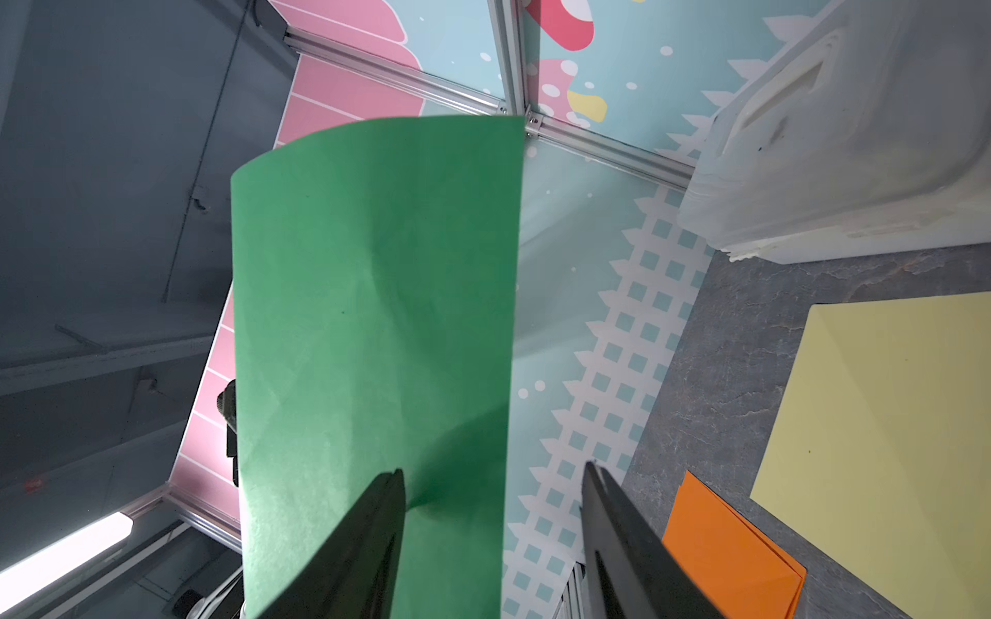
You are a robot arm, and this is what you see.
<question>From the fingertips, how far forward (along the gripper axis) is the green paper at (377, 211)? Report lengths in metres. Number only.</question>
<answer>0.035</answer>
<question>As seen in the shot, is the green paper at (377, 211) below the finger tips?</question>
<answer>No.</answer>
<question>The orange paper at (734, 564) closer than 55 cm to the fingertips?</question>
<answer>Yes.</answer>
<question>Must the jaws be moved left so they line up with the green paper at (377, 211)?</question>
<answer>Yes.</answer>
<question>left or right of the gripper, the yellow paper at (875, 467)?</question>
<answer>right</answer>
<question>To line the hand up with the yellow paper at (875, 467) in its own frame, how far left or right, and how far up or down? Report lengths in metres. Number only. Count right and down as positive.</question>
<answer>(0.275, 0.122)</answer>
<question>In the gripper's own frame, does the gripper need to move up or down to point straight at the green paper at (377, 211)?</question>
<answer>up</answer>
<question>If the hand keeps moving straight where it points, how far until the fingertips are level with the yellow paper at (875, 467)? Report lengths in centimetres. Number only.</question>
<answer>11.0</answer>
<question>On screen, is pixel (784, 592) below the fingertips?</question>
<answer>Yes.</answer>
